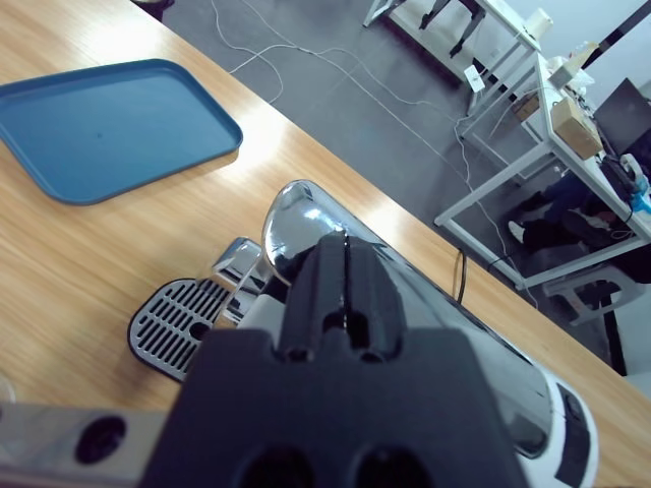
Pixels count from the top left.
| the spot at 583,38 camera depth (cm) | 294.6 |
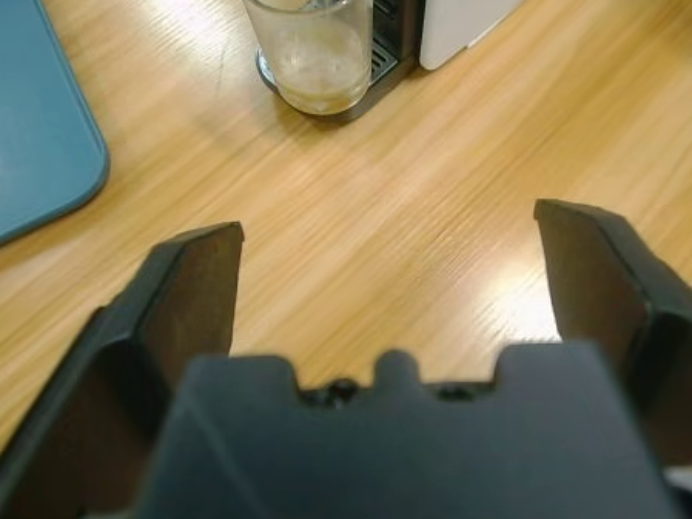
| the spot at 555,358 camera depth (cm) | 5.4 |
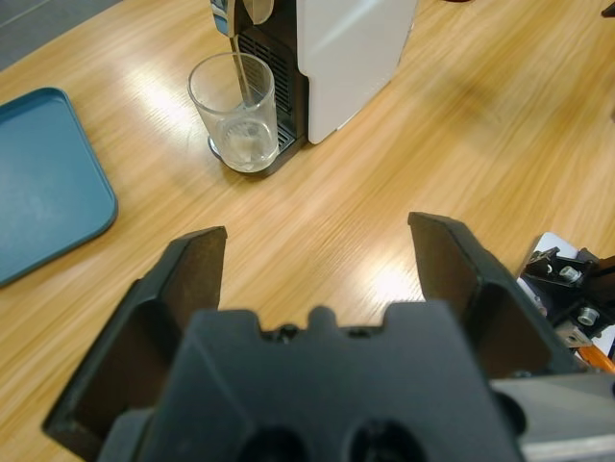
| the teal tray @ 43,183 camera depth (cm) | 31.6 |
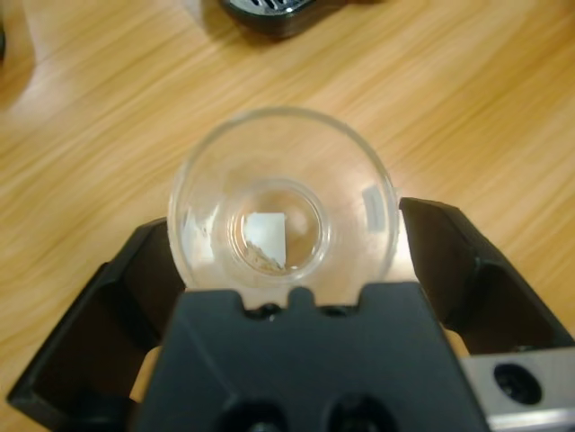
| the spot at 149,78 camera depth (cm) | 15.6 |
